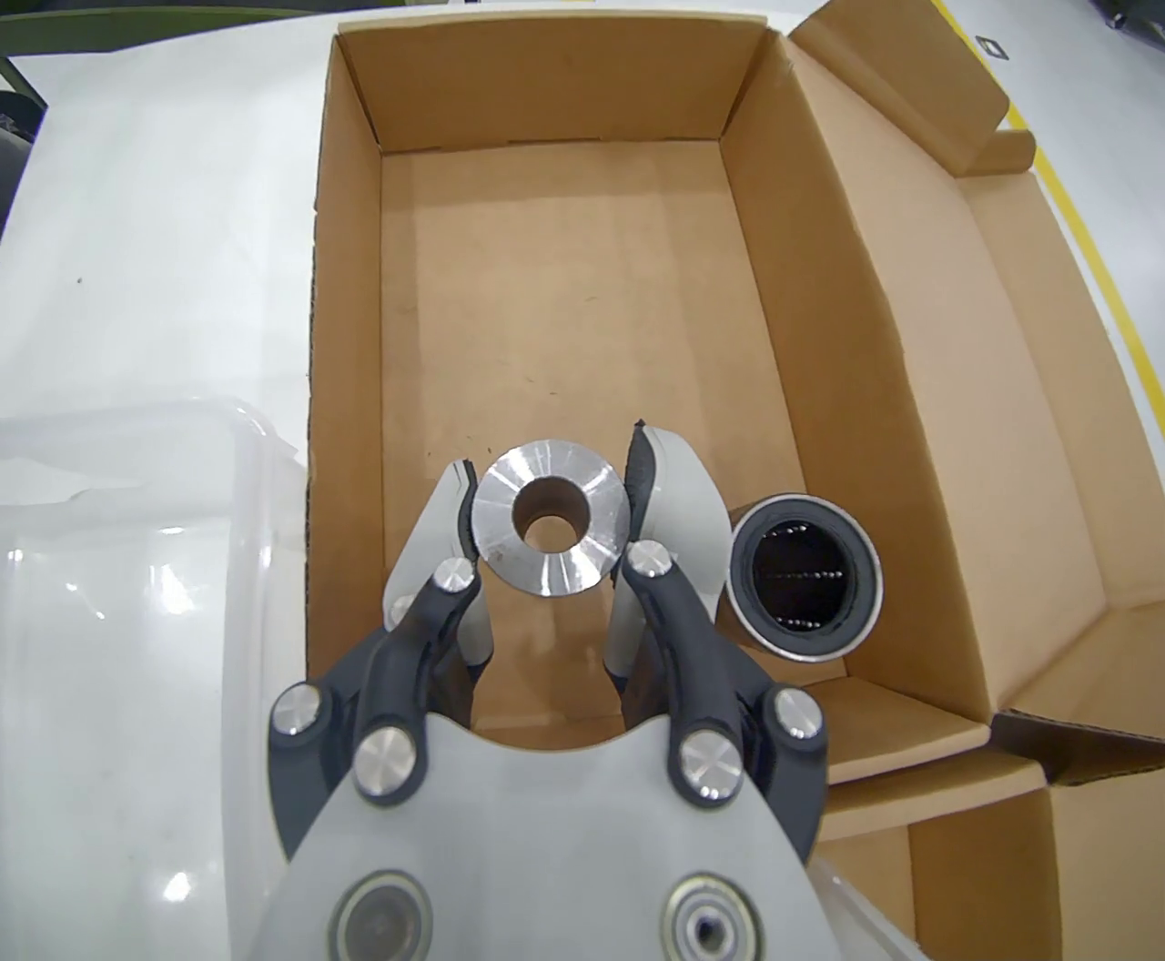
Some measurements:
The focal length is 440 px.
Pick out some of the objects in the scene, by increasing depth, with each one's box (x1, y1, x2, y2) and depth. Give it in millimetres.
- black metal cylinder: [726, 494, 883, 663], 147 mm
- brown cardboard box: [308, 0, 1165, 837], 191 mm

